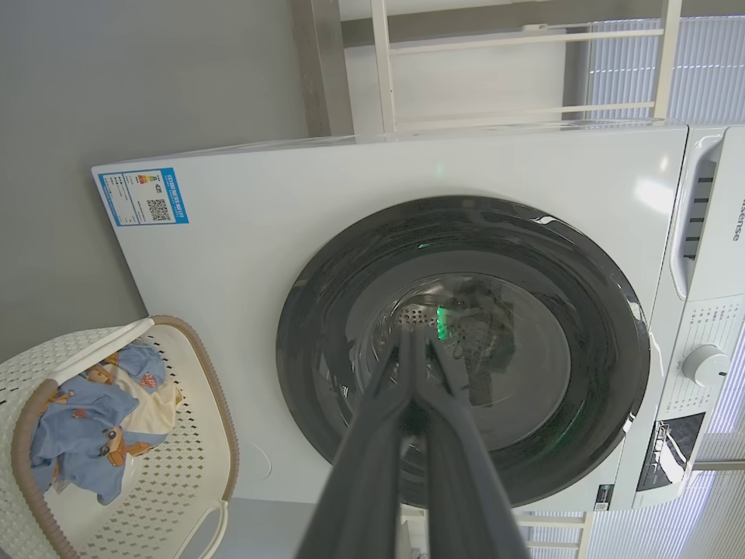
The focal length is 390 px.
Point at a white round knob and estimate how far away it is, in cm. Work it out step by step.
Pixel: (708, 363)
Edges: (692, 380), (721, 351)
Size in the image = sqrt((721 - 692)^2 + (380 - 351)^2) = 41 px
Actual size: about 4.8 cm
Distance = focal length * actual size / size in the image = 390 * 4.8 / 41 = 45.7 cm
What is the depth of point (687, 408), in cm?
50.7
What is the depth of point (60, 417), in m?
0.33
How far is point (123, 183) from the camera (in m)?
0.44
